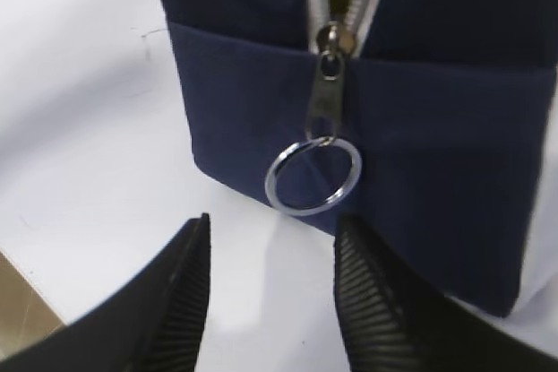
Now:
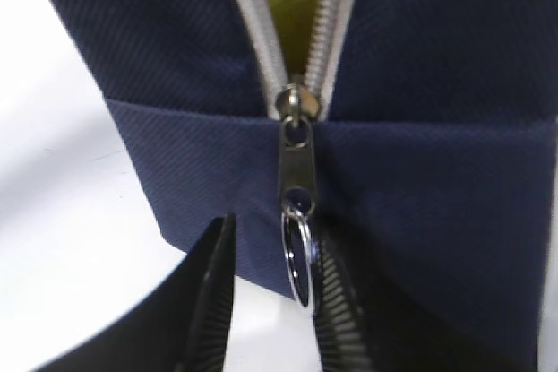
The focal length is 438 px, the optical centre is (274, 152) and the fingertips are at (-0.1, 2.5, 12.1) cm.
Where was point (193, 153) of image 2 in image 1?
[237, 79]
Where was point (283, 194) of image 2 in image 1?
[310, 122]
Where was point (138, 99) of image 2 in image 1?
[197, 24]
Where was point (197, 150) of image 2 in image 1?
[242, 76]
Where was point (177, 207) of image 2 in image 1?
[215, 132]
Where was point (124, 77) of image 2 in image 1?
[188, 2]
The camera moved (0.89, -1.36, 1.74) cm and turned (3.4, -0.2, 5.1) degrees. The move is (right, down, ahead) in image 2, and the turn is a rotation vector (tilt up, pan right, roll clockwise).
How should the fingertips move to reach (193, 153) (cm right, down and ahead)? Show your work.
In image 1: (237, 79)
Lens distortion: small
With the camera's turn undone = (237, 79) rotated by (-3.4, 0.2, -5.1) degrees = (234, 109)
Disparity in y = 109 - 153 = -44 px
Pixels from centre = 109 - 152 = -43 px
Depth = (focal length * move down - pixels from centre * move ahead) / disparity = (438 * (-1.36) - (-43) * 1.74) / (-44) = (-595.68 - (-74.82)) / (-44) = -520.86 / (-44) = 11.8 cm
Right of the camera = (x - centre x) * depth / focal length = (193 - 274) * 11.8 / 438 = -2.2 cm
Down from the camera = (y - centre y) * depth / focal length = (153 - 152) * 11.8 / 438 = 0.0 cm
From the fingertips = (right, down, depth) - fingertips = (-2.2, 0.0, 11.8) - (-0.1, 2.5, 12.1) = (-2.1, -2.5, -0.3) cm
Would closing now pinch that exact spot? no
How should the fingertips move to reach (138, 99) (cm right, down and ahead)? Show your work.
In image 1: (197, 24)
Lens distortion: small
With the camera's turn undone = (197, 24) rotated by (-3.4, 0.2, -5.1) degrees = (190, 59)
Disparity in x = 190 - 138 = 52 px
Pixels from centre = 190 - 274 = -84 px
Depth = (focal length * move right - pixels from centre * move ahead) / disparity = (438 * 0.89 - (-84) * 1.74) / 52 = (389.82 - (-146.16)) / 52 = 535.98 / 52 = 10.3 cm
Right of the camera = (x - centre x) * depth / focal length = (138 - 274) * 10.3 / 438 = -3.2 cm
Down from the camera = (y - centre y) * depth / focal length = (99 - 152) * 10.3 / 438 = -1.2 cm
From the fingertips = (right, down, depth) - fingertips = (-3.2, -1.2, 10.3) - (-0.1, 2.5, 12.1) = (-3.1, -3.7, -1.8) cm
Would closing now pinch that exact spot? no
